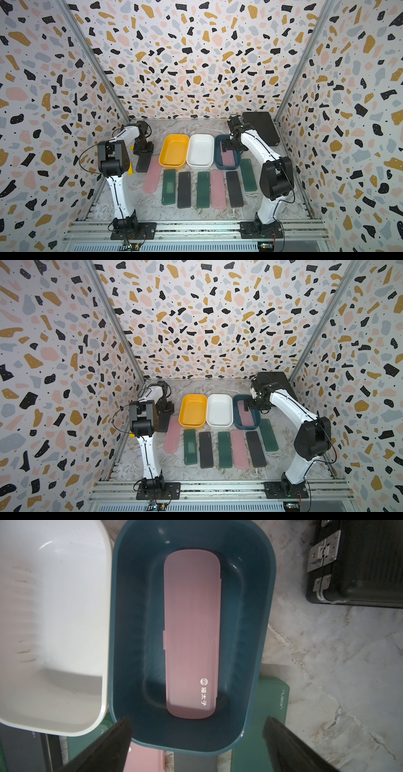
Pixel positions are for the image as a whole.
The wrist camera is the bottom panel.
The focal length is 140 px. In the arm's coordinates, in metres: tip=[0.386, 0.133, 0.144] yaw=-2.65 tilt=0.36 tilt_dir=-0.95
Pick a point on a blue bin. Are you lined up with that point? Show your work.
Blue bin: pixel (251, 607)
Where the gripper would land: (202, 675)
Gap right in the picture ≈ 0.060 m
Gap up in the picture ≈ 0.086 m
Picture right, in the arm's axes = (cos(yaw), sin(yaw)) = (cos(-2.65), sin(-2.65)) = (-0.882, -0.472)
Picture up, in the arm's axes = (-sin(yaw), cos(yaw)) = (0.472, -0.882)
Move = gap right · picture right + gap up · picture up = 0.060 · (-0.882, -0.472) + 0.086 · (0.472, -0.882) = (-0.012, -0.104) m
New position = tip + move = (0.386, 0.133) + (-0.012, -0.104) = (0.374, 0.029) m
Length of the move = √((-0.012)² + (-0.104)²) = 0.105 m
Lined up (within 0.02 m)? 0.105 ≥ 0.02, so no
